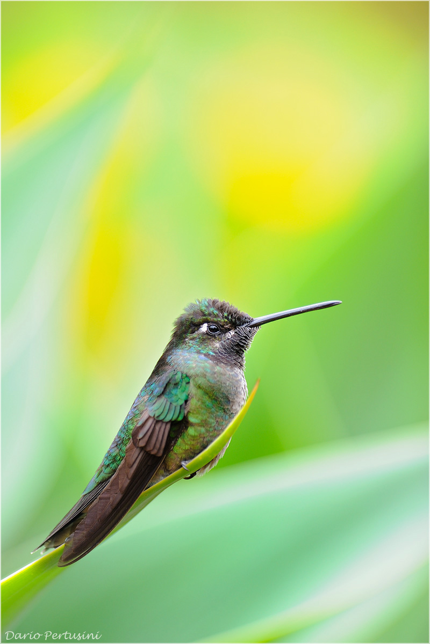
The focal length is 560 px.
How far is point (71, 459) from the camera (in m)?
0.243
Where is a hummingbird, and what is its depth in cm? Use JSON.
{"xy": [167, 419], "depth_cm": 17.5}
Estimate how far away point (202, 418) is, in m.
0.182
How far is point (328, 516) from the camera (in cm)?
17.7
